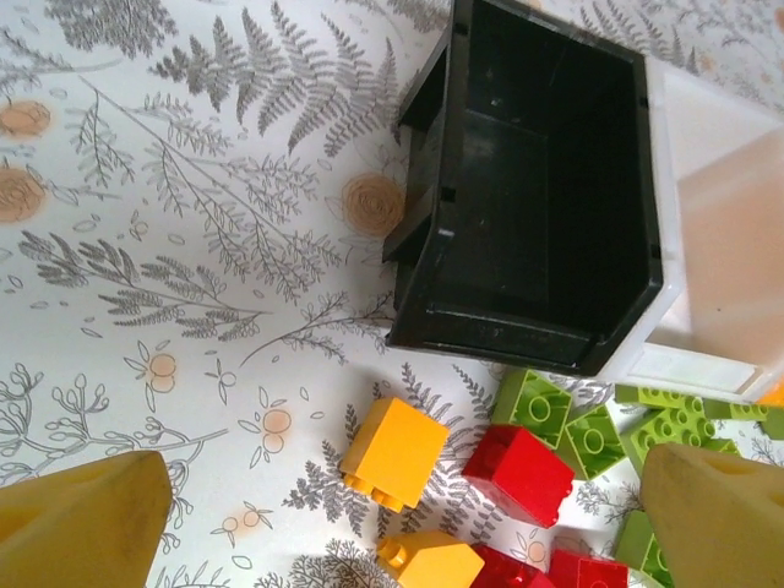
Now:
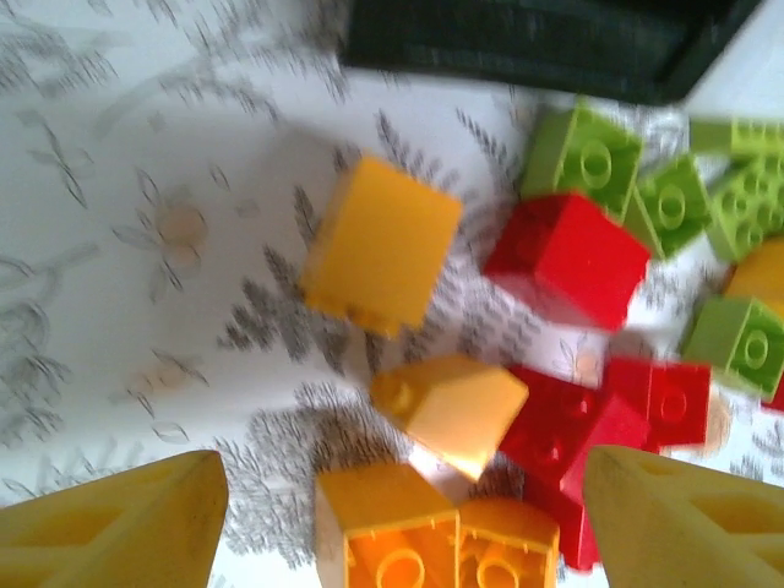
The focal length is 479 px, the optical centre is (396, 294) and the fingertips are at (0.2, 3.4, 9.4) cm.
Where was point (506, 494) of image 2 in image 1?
out of view
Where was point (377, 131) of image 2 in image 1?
[402, 374]
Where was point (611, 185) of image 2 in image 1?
[550, 422]
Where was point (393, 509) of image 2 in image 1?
out of view
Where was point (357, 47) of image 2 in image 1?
[396, 338]
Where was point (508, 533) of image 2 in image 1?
out of view
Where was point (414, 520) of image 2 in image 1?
out of view
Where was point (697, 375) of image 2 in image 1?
[617, 571]
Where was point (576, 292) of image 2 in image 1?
[521, 495]
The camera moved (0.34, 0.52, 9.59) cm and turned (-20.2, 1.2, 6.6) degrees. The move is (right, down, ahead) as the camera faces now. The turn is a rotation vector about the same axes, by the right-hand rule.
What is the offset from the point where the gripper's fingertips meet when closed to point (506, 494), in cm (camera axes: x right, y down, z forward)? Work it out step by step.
In image 1: out of view, so can't triangulate
Depth by eye ~ 17.9 cm
Right of the camera = (x - centre x) * depth / focal length = (506 - 396) * 17.9 / 479 = 4.1 cm
Down from the camera = (y - centre y) * depth / focal length = (494 - 294) * 17.9 / 479 = 7.5 cm
From the fingertips = (right, down, depth) - fingertips = (4.1, 7.5, 17.9) - (0.2, 3.4, 9.4) = (3.9, 4.1, 8.5) cm
Would the fingertips close on that exact spot? no
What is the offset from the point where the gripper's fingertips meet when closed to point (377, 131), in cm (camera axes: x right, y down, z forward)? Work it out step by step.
In image 1: (402, 374)
Lens distortion: small
With the camera's turn undone = (402, 374) rotated by (20.2, -1.2, -6.6) degrees = (391, 203)
Shift in y = 203 - 131 = 72 px
Pixels from centre = 203 - 294 = -91 px
Depth = (focal length * move down - pixels from centre * move ahead) / shift = (479 * 0.52 - (-91) * 9.59) / 72 = (249.08 - (-872.69)) / 72 = 1121.77 / 72 = 15.6 cm
Right of the camera = (x - centre x) * depth / focal length = (377 - 396) * 15.6 / 479 = -0.6 cm
Down from the camera = (y - centre y) * depth / focal length = (131 - 294) * 15.6 / 479 = -5.3 cm
From the fingertips = (right, down, depth) - fingertips = (-0.6, -5.3, 15.6) - (0.2, 3.4, 9.4) = (-0.8, -8.7, 6.2) cm
Would the fingertips close on that exact spot? no
